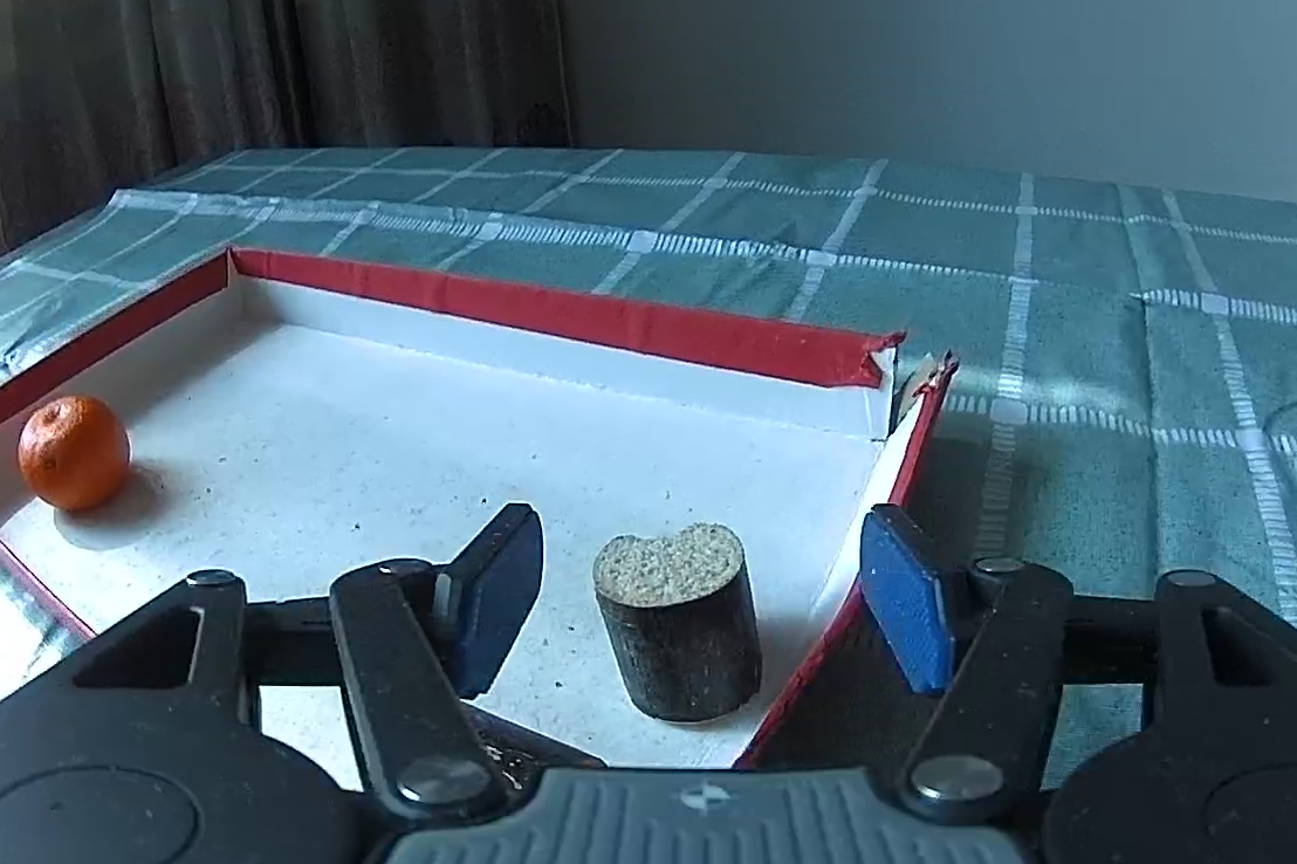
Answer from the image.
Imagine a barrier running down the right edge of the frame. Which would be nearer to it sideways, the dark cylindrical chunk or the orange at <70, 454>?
The dark cylindrical chunk
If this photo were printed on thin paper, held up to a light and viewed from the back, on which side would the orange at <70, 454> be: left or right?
Right
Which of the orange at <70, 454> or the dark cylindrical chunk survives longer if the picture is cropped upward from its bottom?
The orange
